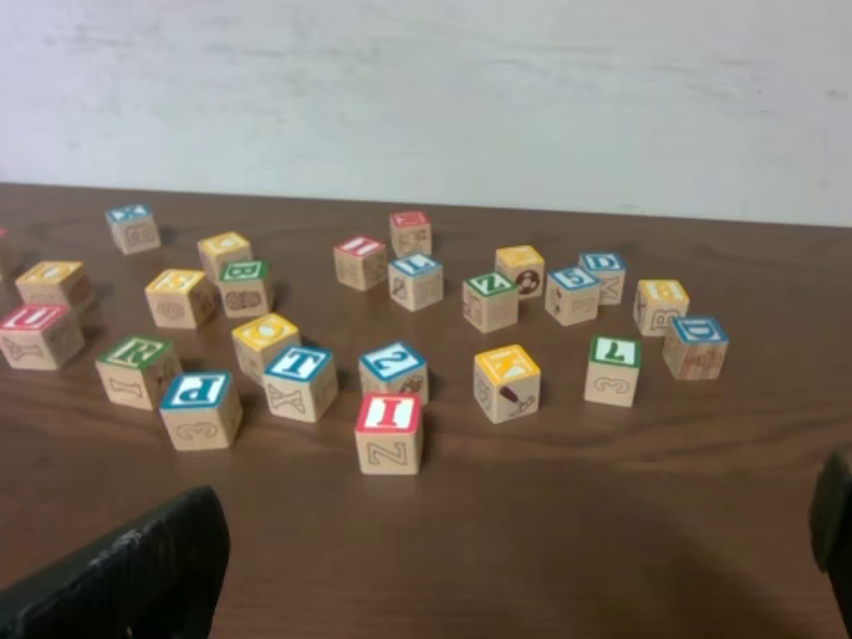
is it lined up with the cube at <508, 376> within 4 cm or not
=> no
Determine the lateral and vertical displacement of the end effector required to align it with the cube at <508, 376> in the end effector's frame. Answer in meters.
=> left: 0.004 m, down: 0.093 m
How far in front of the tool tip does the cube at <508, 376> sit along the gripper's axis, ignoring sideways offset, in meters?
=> 0.215 m
